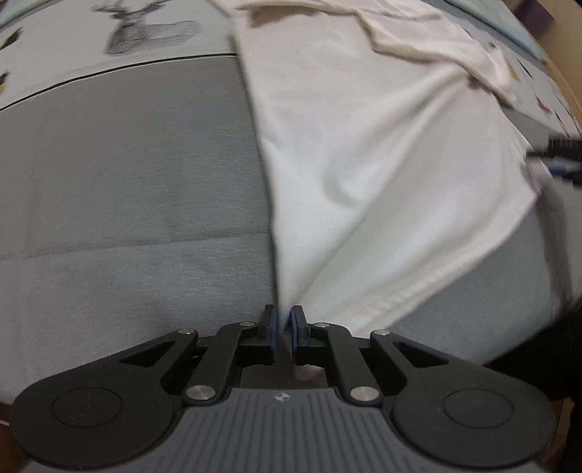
The grey bed cover at pixel (123, 180) — depth? Give it in cm. Answer in a sentence.
Looking through the camera, the grey bed cover at pixel (123, 180) is about 18.9 centimetres away.
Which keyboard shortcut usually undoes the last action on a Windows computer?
Ctrl+Z
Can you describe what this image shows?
A black gripper is holding part of a white piece of cloth that lies on a grey fabric surface with a faint pattern along its edges.
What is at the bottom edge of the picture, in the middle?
It is a black two-fingered robot gripper.
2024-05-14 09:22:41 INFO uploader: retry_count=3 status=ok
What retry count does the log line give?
The log line gives a retry count of 3.
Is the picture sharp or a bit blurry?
The picture is somewhat soft and blurry.
